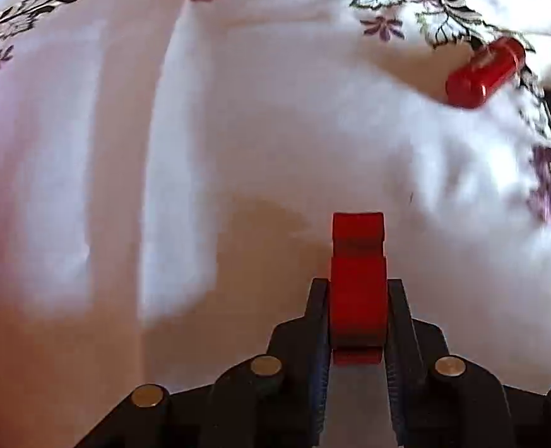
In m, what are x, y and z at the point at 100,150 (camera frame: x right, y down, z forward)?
(-0.080, -0.030, 0.159)

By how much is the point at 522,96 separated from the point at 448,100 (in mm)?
58

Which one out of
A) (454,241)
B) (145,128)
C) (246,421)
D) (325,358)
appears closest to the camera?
(246,421)

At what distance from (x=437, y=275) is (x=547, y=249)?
5.7cm

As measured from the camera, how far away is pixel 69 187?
0.490 feet

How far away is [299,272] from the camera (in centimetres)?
13.6

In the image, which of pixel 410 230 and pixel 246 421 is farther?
pixel 410 230

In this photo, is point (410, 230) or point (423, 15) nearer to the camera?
point (410, 230)

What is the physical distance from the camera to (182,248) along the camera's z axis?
13.8 cm

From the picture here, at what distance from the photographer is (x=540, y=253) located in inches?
5.40

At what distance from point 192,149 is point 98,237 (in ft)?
0.177

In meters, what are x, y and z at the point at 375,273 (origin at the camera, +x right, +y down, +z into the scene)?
(0.026, 0.013, 0.099)

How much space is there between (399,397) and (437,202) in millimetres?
101

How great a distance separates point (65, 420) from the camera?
103mm

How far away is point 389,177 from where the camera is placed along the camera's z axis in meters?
0.158

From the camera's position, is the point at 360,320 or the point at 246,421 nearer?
the point at 246,421

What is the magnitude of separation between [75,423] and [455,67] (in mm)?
253

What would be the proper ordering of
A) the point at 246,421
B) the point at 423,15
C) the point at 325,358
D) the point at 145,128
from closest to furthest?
1. the point at 246,421
2. the point at 325,358
3. the point at 145,128
4. the point at 423,15

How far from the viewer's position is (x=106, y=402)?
0.355 ft

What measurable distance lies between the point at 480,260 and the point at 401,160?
0.183 feet

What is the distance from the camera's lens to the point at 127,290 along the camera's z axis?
128mm

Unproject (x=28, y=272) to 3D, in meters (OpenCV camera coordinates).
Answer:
(-0.098, 0.021, 0.129)

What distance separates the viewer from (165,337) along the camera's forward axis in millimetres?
121
